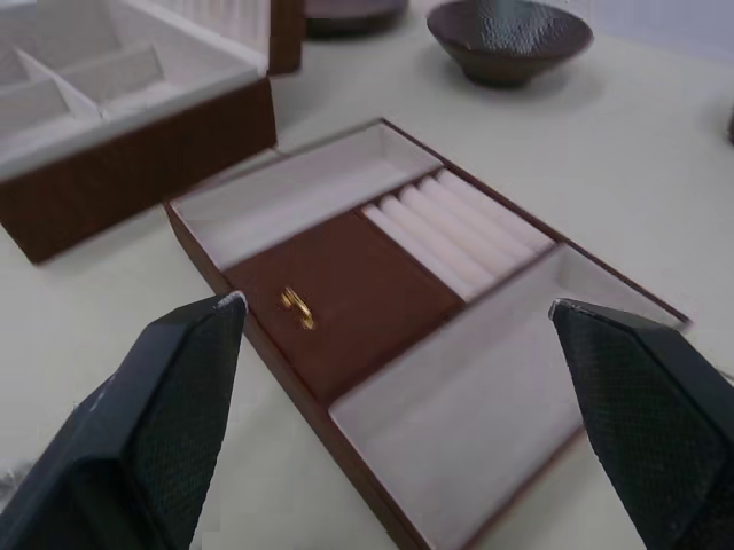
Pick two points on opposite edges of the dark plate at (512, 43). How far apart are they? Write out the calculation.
Actual size ≈ 12.9 cm
Opposite edges: (440, 43), (588, 43)
Size in the image = 588 − 440 = 148 px
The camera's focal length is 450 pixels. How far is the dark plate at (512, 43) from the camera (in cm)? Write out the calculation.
Depth = focal length × actual size / size in the image = 450 × 12.9 / 148 = 39.2 cm
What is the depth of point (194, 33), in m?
0.30
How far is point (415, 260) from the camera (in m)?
0.22
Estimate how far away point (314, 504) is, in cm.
16.6
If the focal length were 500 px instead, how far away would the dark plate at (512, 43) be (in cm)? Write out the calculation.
Depth = focal length × actual size / size in the image = 500 × 12.9 / 148 = 43.6 cm
